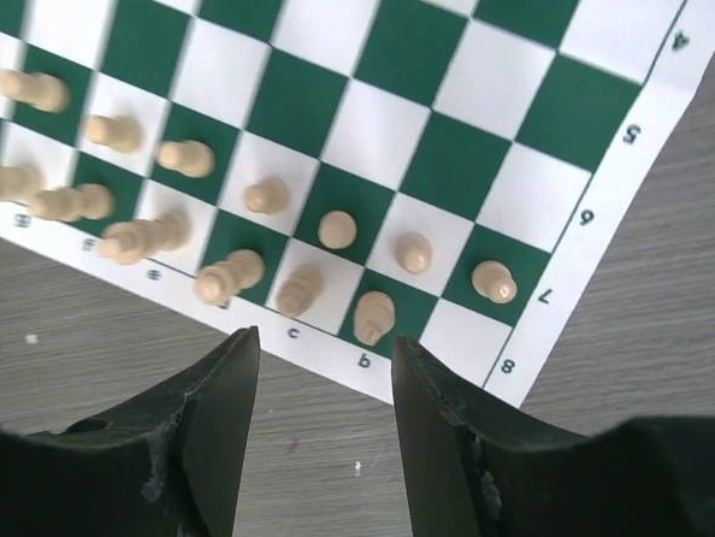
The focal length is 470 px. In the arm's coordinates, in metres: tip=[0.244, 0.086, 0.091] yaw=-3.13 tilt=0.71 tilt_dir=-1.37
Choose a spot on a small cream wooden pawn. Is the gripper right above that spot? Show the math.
Small cream wooden pawn: pixel (222, 282)
Going straight down, the gripper lands at: (351, 298)
Offset right in the picture ≈ -0.044 m
Offset up in the picture ≈ 0.015 m
Picture right, in the arm's axes = (cos(yaw), sin(yaw)) = (cos(-3.13), sin(-3.13)) = (-1.000, -0.012)
Picture up, in the arm's axes = (-sin(yaw), cos(yaw)) = (0.012, -1.000)
Move = offset right × picture right + offset up × picture up = -0.044 × (-1.000, -0.012) + 0.015 × (0.012, -1.000) = (0.044, -0.014) m
Target = tip + move = (0.244, 0.086) + (0.044, -0.014) = (0.288, 0.072) m
Length of the move = √(0.044² + (-0.014)²) = 0.046 m
Lined up (within 0.02 m)? 0.046 ≥ 0.02, so no
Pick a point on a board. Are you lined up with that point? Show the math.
Board: pixel (500, 129)
Going straight down, the gripper lands at: (351, 298)
Offset right in the picture ≈ 0.062 m
Offset up in the picture ≈ 0.074 m
Picture right, in the arm's axes = (cos(yaw), sin(yaw)) = (cos(-3.13), sin(-3.13)) = (-1.000, -0.012)
Picture up, in the arm's axes = (-sin(yaw), cos(yaw)) = (0.012, -1.000)
Move = offset right × picture right + offset up × picture up = 0.062 × (-1.000, -0.012) + 0.074 × (0.012, -1.000) = (-0.061, -0.075) m
Target = tip + move = (0.244, 0.086) + (-0.061, -0.075) = (0.183, 0.011) m
Length of the move = √((-0.061)² + (-0.075)²) = 0.097 m
Lined up (within 0.02 m)? 0.097 ≥ 0.02, so no
